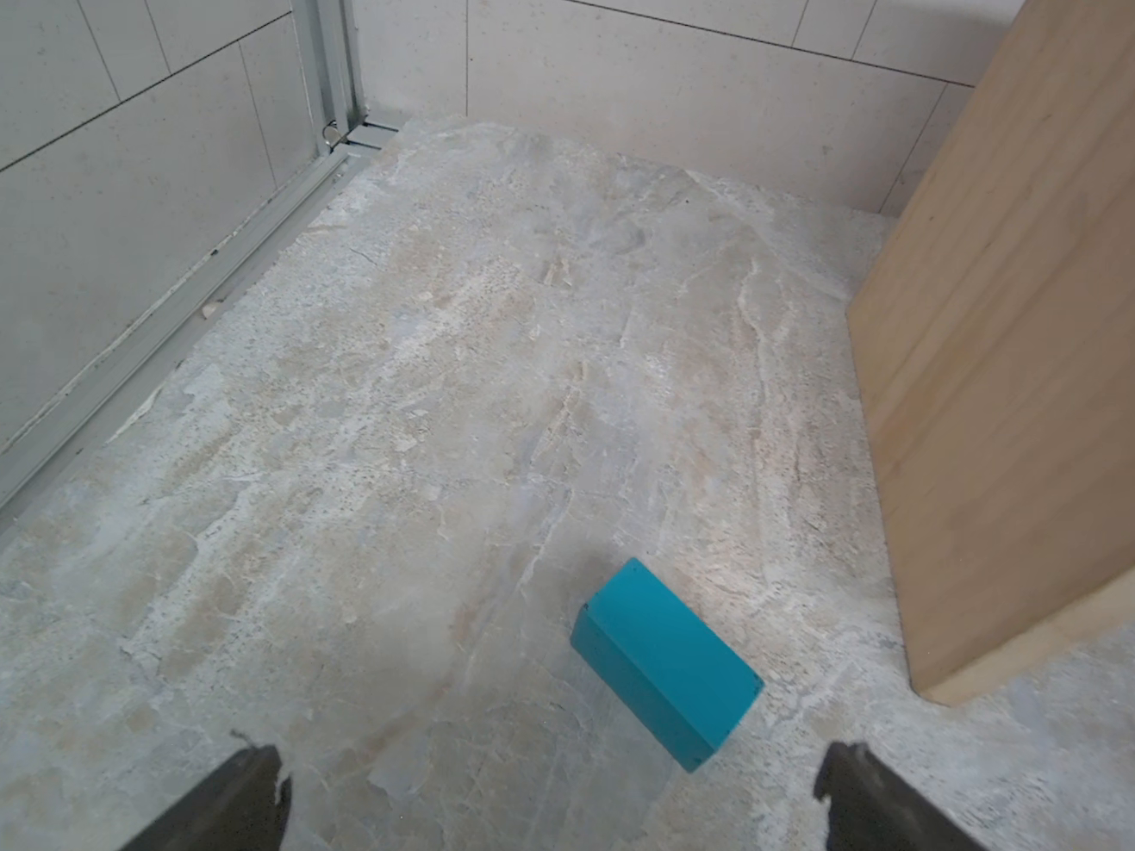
How wide is the small teal block where the fingers would close on it? (Unit: millimetres) Reply in plain English.

I'd put it at 33mm.

